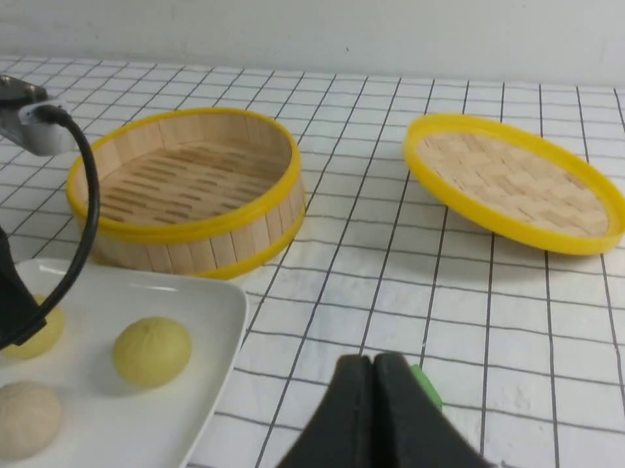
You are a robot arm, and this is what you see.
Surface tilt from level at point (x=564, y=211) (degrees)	16°
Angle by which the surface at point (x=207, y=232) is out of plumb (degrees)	5°
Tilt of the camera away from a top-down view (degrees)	52°
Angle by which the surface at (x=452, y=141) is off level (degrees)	34°
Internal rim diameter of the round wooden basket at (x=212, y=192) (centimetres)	21 centimeters
